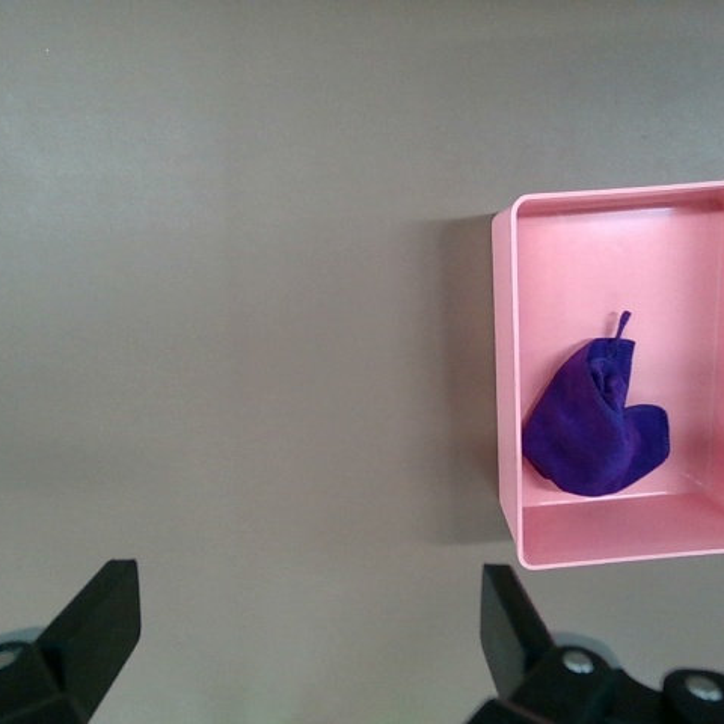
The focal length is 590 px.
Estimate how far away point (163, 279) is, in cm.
55.4
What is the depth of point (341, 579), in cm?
62.2
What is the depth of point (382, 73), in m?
0.520
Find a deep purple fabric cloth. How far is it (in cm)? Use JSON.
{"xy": [590, 444], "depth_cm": 53.5}
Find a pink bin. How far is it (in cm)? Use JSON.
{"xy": [705, 260], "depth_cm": 56.0}
